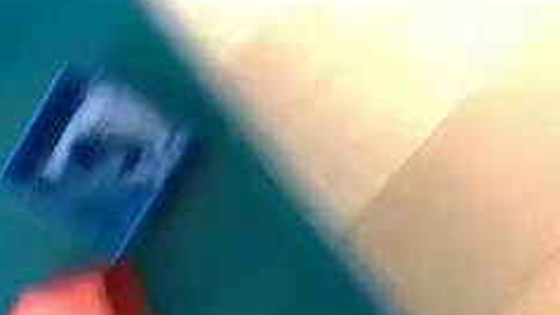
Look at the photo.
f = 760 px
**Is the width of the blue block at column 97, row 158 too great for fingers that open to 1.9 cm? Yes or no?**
yes

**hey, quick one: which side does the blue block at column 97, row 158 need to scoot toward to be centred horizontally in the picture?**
right

